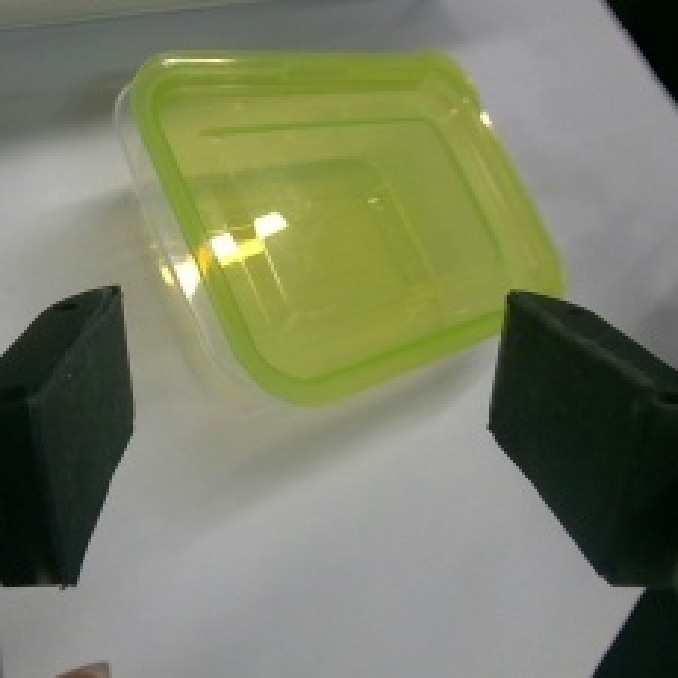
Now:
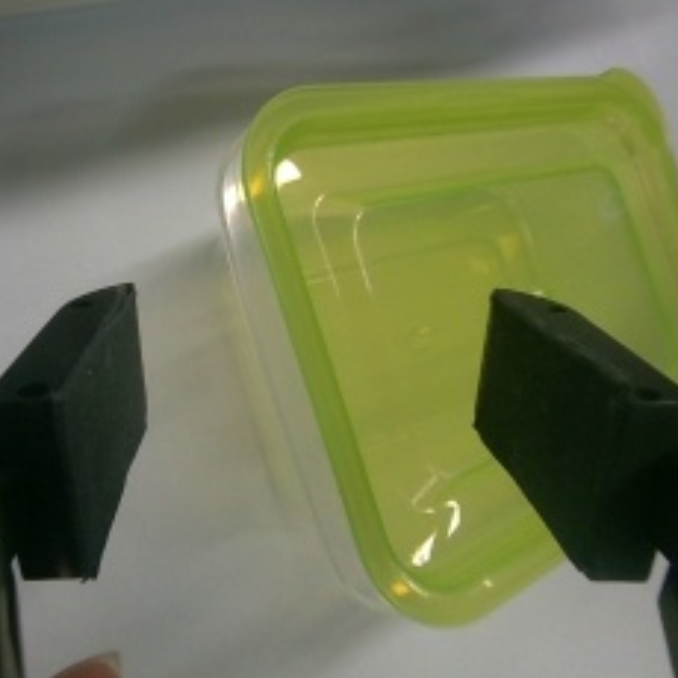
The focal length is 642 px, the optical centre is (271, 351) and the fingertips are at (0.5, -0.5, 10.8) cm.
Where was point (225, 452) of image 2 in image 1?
[148, 339]
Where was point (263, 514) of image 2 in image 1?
[183, 384]
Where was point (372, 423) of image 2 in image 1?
[262, 315]
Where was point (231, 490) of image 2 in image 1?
[155, 367]
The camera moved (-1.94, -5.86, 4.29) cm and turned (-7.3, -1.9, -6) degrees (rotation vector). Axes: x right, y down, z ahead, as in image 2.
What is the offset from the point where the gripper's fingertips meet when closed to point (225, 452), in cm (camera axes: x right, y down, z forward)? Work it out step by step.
Match in image 1: (148, 339)
Lens distortion: small
With the camera's turn undone = (148, 339) rotated by (7.3, 1.9, 6) degrees = (175, 245)
Shift in y = 245 − 452 = -207 px
Pixels from centre = 245 − 351 = -106 px
Depth = (focal length × move down − pixels from centre × move ahead) ÷ shift = (642 × (-5.86) − (-106) × 4.29) ÷ (-207) = (-3762.12 − (-454.74)) ÷ (-207) = -3307.38 ÷ (-207) = 16.0 cm
Right of the camera = (x − centre x) × depth ÷ focal length = (225 − 271) × 16.0 ÷ 642 = -1.1 cm
Down from the camera = (y − centre y) × depth ÷ focal length = (452 − 351) × 16.0 ÷ 642 = 2.5 cm
Offset = (right, down, depth) − fingertips = (-1.1, 2.5, 16.0) − (0.5, -0.5, 10.8) = (-1.6, 3.0, 5.2) cm
If I closed now, would that point be between the fingertips? no
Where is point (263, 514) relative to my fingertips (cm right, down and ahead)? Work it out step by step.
Match in image 1: (183, 384)
Lens distortion: small
With the camera's turn undone = (183, 384) rotated by (7.3, 1.9, 6) degrees = (206, 294)
Shift in y = 294 − 514 = -220 px
Pixels from centre = 294 − 351 = -57 px
Depth = (focal length × move down − pixels from centre × move ahead) ÷ shift = (642 × (-5.86) − (-57) × 4.29) ÷ (-220) = (-3762.12 − (-244.53)) ÷ (-220) = -3517.59 ÷ (-220) = 16.0 cm
Right of the camera = (x − centre x) × depth ÷ focal length = (263 − 271) × 16.0 ÷ 642 = -0.2 cm
Down from the camera = (y − centre y) × depth ÷ focal length = (514 − 351) × 16.0 ÷ 642 = 4.1 cm
Offset = (right, down, depth) − fingertips = (-0.2, 4.1, 16.0) − (0.5, -0.5, 10.8) = (-0.7, 4.6, 5.2) cm
If I closed now, would that point be between the fingertips? no
